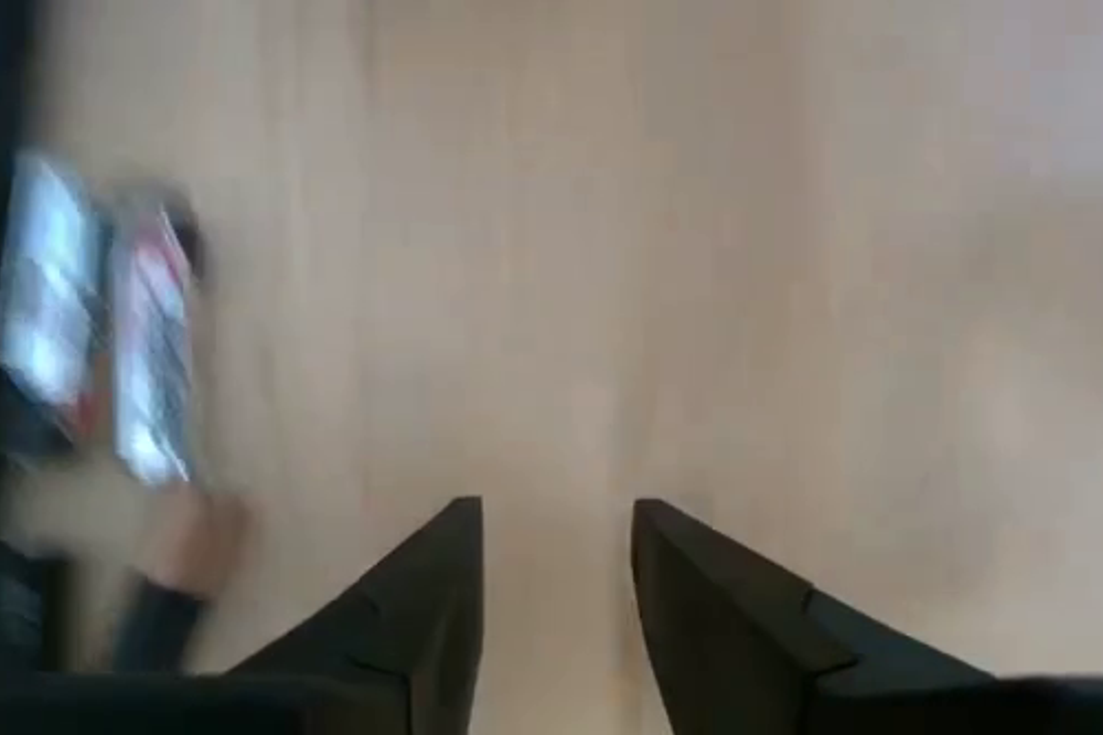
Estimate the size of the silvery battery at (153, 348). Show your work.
Actual size ≈ 5.5 cm
Endpoints: (153, 188), (153, 484)
Size in pixels = 484 − 188 = 296 px
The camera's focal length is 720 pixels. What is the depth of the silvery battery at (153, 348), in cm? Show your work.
Depth = focal length × actual size / size in pixels = 720 × 5.5 / 296 = 13.4 cm
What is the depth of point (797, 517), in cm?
14.5
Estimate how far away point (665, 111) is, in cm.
15.3
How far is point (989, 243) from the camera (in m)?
0.16
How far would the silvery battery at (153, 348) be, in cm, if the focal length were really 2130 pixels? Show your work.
Depth = focal length × actual size / size in pixels = 2130 × 5.5 / 296 = 39.6 cm
